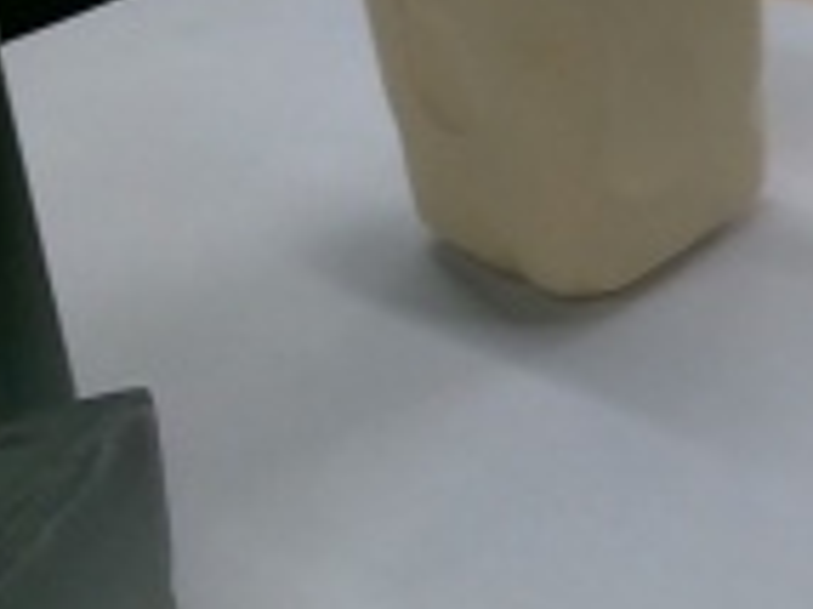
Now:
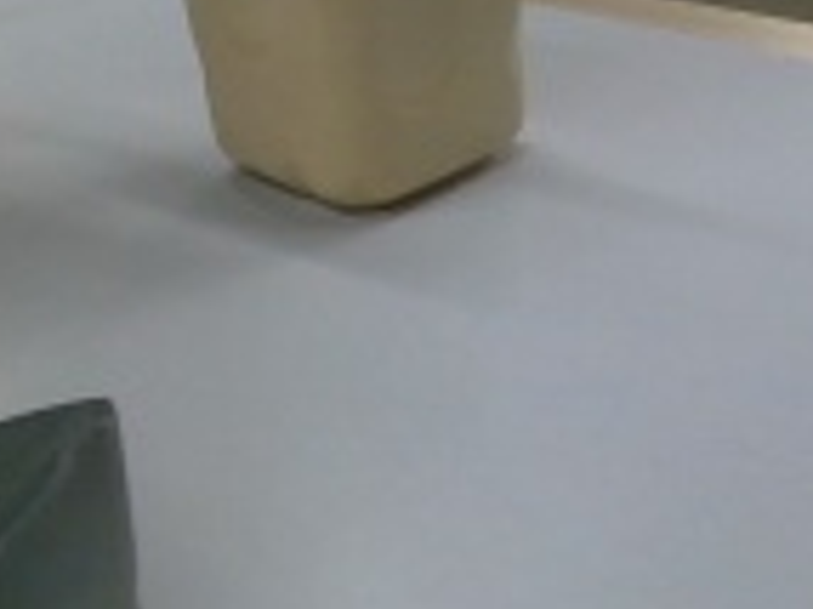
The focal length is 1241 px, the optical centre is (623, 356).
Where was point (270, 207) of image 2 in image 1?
[484, 295]
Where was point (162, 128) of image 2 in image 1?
[355, 180]
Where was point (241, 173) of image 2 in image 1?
[449, 249]
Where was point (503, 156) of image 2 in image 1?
[743, 217]
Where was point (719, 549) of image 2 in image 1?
out of view
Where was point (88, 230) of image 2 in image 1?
[283, 326]
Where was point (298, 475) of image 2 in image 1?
out of view
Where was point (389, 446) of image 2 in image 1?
out of view
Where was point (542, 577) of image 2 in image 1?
out of view
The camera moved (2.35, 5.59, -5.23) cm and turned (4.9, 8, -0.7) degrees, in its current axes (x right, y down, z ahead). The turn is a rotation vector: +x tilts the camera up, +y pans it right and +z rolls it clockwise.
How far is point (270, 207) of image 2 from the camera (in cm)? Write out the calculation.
Match in image 1: (484, 295)
Lens distortion: small
Corrected for the turn = (484, 295) rotated by (-4.9, -8, 0.7) degrees = (305, 398)
Shift in y = 398 - 207 = 191 px
Pixels from centre = 398 - 356 = 42 px
Depth = (focal length · move down - pixels from centre · move ahead) / shift = (1241 · 5.59 - 42 · (-5.23)) / 191 = (6937.19 - (-219.66)) / 191 = 7156.85 / 191 = 37.5 cm
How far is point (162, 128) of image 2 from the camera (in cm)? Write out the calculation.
Match in image 1: (355, 180)
Lens distortion: small
Corrected for the turn = (355, 180) rotated by (-4.9, -8, 0.7) degrees = (172, 278)
Shift in y = 278 - 128 = 150 px
Pixels from centre = 278 - 356 = -78 px
Depth = (focal length · move down - pixels from centre · move ahead) / shift = (1241 · 5.59 - (-78) · (-5.23)) / 150 = (6937.19 - 407.94) / 150 = 6529.25 / 150 = 43.5 cm
